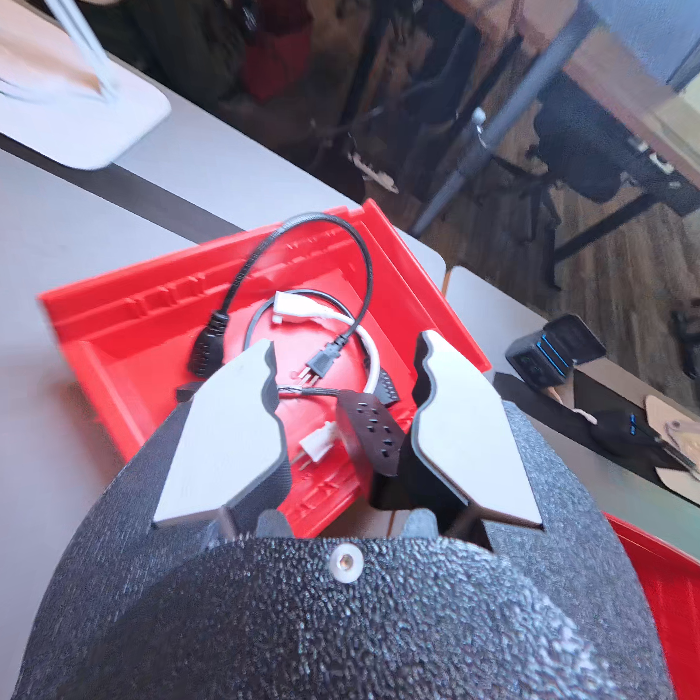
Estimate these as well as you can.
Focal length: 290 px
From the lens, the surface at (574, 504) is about 61 mm away.
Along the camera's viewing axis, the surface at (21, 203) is 280 mm out.
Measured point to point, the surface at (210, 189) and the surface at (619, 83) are 1603 mm apart.
